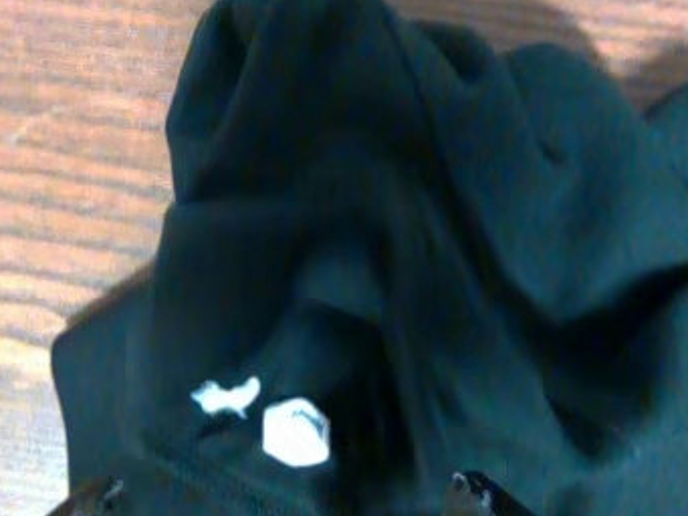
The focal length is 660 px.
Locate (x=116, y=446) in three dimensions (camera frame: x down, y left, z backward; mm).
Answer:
(61, 73, -204)

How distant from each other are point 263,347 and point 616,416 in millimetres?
107

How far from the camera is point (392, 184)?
19.8 centimetres

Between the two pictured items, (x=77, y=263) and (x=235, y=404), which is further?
(x=77, y=263)

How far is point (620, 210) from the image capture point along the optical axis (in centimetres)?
20.2

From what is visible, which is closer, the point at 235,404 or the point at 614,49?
the point at 235,404

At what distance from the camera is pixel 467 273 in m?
0.201

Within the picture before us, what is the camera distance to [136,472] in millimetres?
203

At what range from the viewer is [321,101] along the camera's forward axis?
0.647 ft

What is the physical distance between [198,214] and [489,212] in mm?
86

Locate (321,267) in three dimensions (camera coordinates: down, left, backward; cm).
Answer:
(0.3, 0.7, -19.2)

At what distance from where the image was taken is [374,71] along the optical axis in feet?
0.646

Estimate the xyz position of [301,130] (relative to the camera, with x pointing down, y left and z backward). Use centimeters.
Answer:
(-3.8, 1.3, -19.7)

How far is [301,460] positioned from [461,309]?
6.5 centimetres

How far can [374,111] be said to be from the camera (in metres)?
0.198

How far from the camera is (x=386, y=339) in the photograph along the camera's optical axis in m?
0.194

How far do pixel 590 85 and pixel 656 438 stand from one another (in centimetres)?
10.7

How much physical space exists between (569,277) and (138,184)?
13.6 cm

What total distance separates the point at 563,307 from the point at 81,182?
15.5 centimetres

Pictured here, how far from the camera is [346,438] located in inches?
7.46
